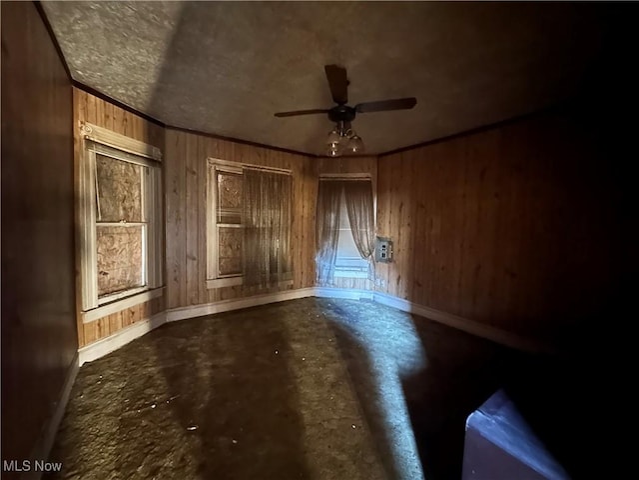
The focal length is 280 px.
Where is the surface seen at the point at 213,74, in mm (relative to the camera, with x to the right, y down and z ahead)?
(-871, -1354, 2277)

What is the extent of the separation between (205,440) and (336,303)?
9.50ft

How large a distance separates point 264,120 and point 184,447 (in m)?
3.06

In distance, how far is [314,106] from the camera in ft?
9.30

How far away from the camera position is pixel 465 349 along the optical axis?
286 centimetres

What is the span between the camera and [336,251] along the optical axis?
464 cm

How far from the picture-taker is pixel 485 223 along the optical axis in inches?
127

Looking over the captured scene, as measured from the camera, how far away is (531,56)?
1972 millimetres

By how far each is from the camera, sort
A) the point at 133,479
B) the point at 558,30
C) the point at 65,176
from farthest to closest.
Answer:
the point at 65,176 > the point at 558,30 > the point at 133,479

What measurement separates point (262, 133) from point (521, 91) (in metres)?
2.80

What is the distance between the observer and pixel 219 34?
182 cm

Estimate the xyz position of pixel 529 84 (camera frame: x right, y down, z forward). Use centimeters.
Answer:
(176, -130, 233)

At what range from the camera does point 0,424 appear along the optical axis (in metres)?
1.05

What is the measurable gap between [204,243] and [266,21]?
8.73ft

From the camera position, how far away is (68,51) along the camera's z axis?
195 centimetres

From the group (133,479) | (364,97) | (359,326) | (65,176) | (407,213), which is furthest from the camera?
(407,213)

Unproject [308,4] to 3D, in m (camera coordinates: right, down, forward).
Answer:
(-0.07, -1.33, 1.58)

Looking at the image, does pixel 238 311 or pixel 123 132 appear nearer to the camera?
pixel 123 132

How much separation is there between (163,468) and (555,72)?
368 cm

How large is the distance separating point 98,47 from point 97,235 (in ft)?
5.04

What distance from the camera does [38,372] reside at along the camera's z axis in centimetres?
147

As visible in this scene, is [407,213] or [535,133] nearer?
[535,133]

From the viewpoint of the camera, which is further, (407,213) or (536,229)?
(407,213)
